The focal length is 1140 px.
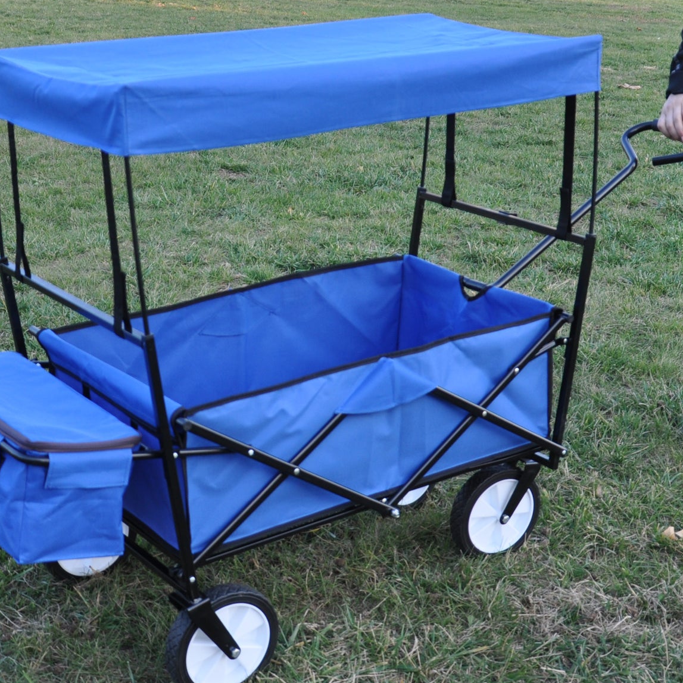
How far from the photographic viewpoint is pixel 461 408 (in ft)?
9.64

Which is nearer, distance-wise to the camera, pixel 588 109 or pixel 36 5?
pixel 588 109

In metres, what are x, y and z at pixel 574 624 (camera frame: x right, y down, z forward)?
(0.59, 0.72, 2.89)

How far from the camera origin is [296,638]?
282cm

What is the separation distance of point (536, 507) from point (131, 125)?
1.64 metres

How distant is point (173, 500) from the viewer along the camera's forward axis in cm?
255

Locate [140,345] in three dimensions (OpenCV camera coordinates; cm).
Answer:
(-45, 1, 260)

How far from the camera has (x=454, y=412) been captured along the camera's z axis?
2959 mm

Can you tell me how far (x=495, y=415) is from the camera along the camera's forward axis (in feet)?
9.82

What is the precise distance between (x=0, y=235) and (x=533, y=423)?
1.54m

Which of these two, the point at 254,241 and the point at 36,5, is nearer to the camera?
the point at 254,241

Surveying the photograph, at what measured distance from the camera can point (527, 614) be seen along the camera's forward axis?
2915 millimetres

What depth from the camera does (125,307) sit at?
2641mm

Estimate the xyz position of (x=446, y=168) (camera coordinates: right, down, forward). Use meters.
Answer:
(0.33, -0.54, 3.49)

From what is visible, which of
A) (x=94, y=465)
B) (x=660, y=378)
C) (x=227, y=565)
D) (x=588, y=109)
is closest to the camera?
(x=94, y=465)

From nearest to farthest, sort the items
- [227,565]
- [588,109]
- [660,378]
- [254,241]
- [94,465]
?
1. [94,465]
2. [227,565]
3. [660,378]
4. [254,241]
5. [588,109]

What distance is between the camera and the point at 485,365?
118 inches

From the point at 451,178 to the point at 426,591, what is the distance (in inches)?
53.6

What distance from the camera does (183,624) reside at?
2.58 meters

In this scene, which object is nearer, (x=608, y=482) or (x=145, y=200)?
(x=608, y=482)

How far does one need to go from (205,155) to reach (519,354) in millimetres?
4732

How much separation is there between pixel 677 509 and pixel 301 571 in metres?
1.14

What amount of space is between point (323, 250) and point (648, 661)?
319 centimetres
